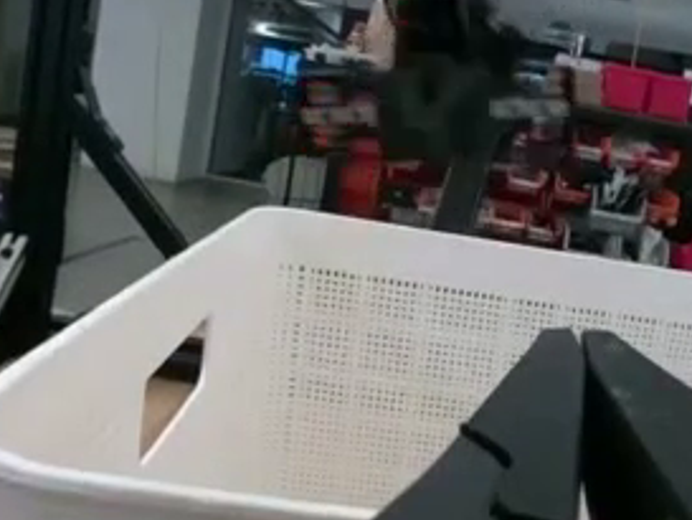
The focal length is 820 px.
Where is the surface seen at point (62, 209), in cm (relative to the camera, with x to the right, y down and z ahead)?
(-24.5, -4.6, 77.8)

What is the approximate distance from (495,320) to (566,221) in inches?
74.64

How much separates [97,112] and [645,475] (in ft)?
2.455

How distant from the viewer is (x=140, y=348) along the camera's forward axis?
0.219 meters

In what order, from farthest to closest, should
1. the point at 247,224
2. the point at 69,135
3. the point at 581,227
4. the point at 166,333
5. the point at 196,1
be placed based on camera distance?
1. the point at 196,1
2. the point at 581,227
3. the point at 69,135
4. the point at 247,224
5. the point at 166,333

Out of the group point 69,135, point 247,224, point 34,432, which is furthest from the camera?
point 69,135

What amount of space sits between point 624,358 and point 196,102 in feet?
16.953

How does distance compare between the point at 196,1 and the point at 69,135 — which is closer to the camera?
the point at 69,135

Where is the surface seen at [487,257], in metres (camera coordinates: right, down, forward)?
(0.070, -0.001, 0.397)

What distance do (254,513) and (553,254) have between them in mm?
297

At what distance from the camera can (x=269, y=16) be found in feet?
16.270

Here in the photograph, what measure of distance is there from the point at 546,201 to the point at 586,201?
0.113m

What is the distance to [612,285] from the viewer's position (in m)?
0.393

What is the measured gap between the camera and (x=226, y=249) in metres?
0.323

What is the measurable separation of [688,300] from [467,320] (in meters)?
0.112

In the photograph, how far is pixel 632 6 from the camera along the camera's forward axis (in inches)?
175.15

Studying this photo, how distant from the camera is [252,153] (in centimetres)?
504.7

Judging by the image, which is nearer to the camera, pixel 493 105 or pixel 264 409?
pixel 264 409

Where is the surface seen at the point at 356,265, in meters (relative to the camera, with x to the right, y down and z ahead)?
(0.006, 0.002, 0.400)

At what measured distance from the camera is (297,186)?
2779 millimetres

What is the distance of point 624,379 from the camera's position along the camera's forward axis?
0.272ft

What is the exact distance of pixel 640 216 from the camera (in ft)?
7.011
